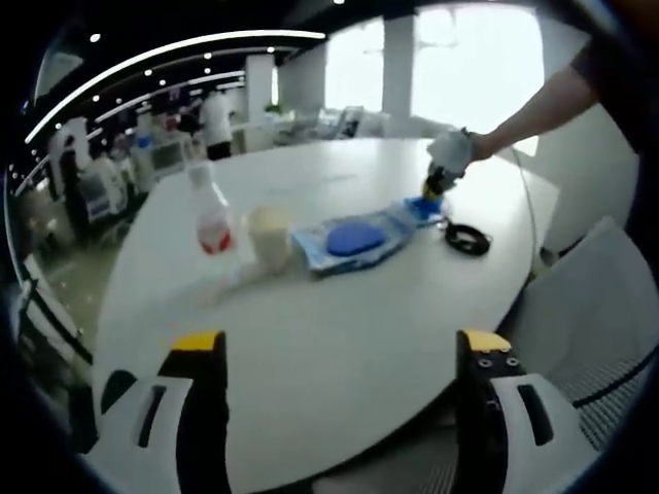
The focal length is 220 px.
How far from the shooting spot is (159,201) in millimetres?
549

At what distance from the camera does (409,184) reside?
0.643 meters

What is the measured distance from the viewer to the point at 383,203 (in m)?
0.525

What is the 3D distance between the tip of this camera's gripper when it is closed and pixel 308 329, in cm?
13.3

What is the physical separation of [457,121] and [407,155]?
1809mm

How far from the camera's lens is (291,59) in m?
4.110

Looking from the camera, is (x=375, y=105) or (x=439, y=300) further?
(x=375, y=105)

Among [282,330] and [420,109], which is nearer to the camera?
[282,330]

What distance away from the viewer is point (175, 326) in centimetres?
21.9

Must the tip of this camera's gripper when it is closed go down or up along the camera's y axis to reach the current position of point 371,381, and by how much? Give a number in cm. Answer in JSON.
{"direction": "down", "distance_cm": 9.2}

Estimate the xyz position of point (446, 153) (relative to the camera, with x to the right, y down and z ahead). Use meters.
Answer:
(0.187, -0.154, 0.322)

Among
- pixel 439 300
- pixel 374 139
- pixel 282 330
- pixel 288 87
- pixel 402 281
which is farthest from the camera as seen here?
pixel 288 87

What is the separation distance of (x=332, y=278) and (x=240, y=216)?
0.279 metres

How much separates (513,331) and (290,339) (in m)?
0.304

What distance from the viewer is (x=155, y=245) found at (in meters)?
0.359

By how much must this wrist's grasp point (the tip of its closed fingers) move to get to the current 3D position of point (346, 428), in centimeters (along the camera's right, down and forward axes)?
(1.0, 12.2, 2.4)

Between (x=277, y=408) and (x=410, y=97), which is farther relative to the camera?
(x=410, y=97)

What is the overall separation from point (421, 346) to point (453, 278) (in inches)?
5.56

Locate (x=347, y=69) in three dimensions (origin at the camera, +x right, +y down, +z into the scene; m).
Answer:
(0.173, -3.168, 3.068)

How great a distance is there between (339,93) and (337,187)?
396.9 cm

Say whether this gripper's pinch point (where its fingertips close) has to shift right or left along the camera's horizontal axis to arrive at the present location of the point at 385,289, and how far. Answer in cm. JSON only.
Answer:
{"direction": "right", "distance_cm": 6.9}

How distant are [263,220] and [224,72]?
20.063ft

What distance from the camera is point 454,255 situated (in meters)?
0.359

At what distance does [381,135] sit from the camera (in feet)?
7.504

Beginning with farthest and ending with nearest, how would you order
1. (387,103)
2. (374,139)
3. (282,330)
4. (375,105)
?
(375,105), (387,103), (374,139), (282,330)

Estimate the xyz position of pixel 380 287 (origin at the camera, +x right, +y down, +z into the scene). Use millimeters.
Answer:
(60, 63, 301)

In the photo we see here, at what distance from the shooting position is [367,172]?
71.6cm
